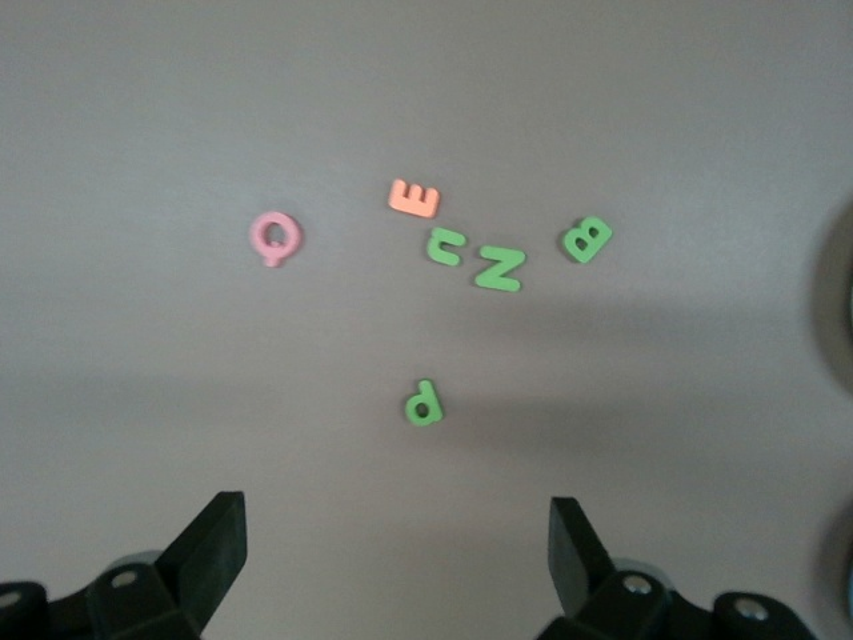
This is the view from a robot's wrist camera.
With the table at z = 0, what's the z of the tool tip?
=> 22.5 centimetres.
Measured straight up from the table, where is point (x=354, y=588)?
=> 0.0 centimetres.
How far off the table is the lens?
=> 38.1 centimetres.
